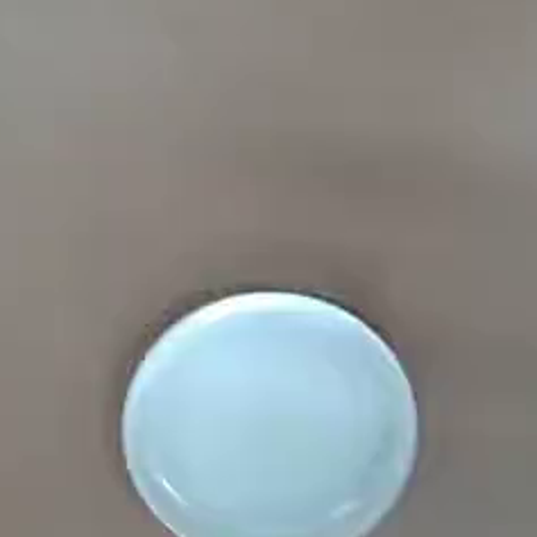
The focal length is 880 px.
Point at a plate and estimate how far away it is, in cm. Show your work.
Pixel: (268, 429)
Opposite edges: (123, 429), (418, 429)
Size in the image = 418 - 123 = 295 px
Actual size ≈ 18.9 cm
Depth = focal length × actual size / size in the image = 880 × 18.9 / 295 = 56.4 cm
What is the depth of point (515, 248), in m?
0.55
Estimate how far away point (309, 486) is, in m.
0.58
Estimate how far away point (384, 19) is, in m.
0.52
